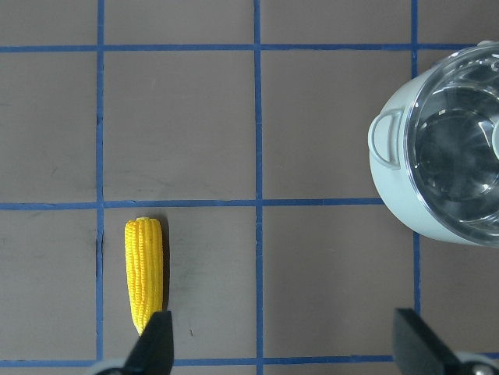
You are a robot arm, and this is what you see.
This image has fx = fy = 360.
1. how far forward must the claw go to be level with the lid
35.1 cm
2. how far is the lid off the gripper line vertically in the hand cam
8.7 cm up
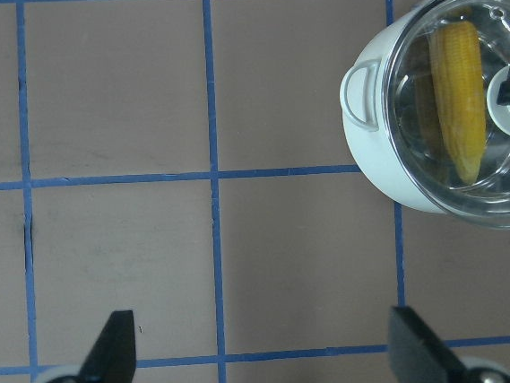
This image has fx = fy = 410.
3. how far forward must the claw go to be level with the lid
31.9 cm
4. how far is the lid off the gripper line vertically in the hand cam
12.2 cm up
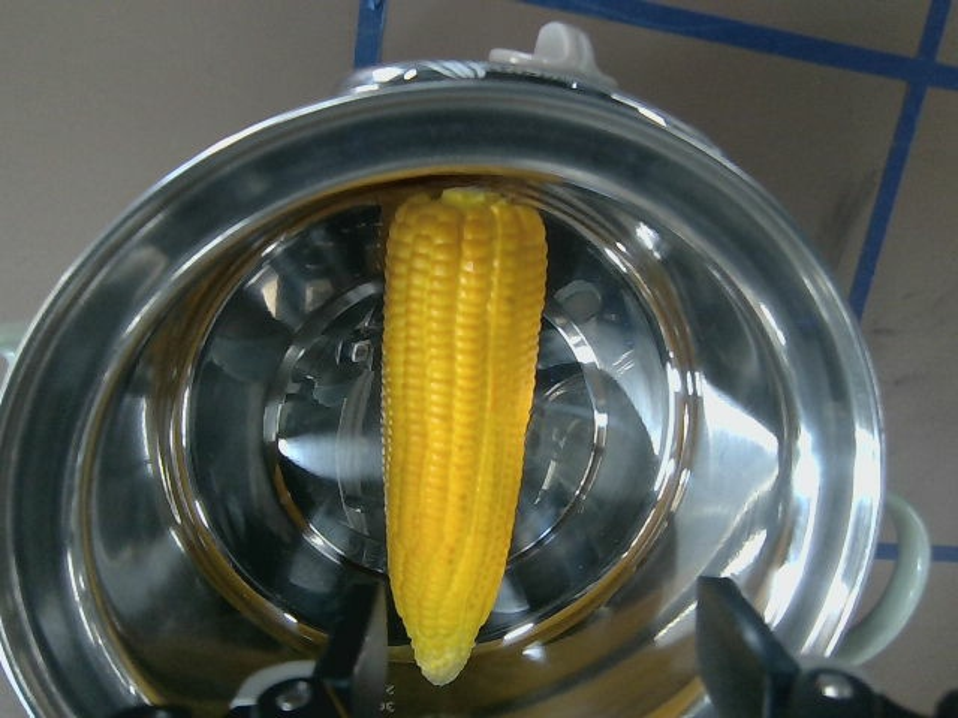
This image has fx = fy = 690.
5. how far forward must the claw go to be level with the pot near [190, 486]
7.2 cm
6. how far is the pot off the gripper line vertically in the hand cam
0.8 cm up
